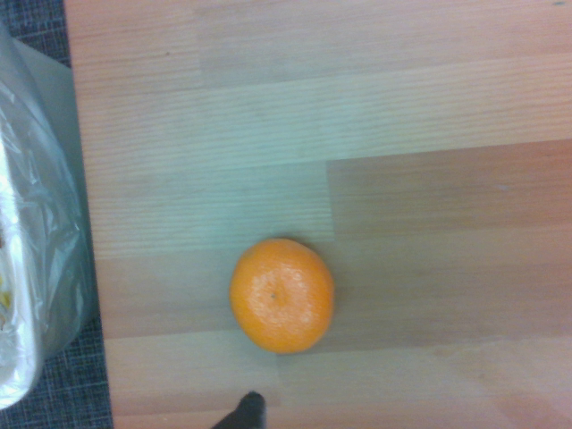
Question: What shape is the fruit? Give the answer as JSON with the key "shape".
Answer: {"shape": "round"}

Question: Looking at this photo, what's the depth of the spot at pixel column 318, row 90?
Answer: 28.3 centimeters

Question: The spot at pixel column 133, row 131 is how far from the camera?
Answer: 28.8 centimeters

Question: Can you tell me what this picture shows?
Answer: An orange citrus fruit, like a tangerine, sits on a wooden surface, with part of a container lined with clear plastic at the left edge.

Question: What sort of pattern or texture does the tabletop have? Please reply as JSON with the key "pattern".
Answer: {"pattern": "wood grain in joined planks of differing shades"}

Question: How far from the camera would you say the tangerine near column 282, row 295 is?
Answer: 25.7 centimeters

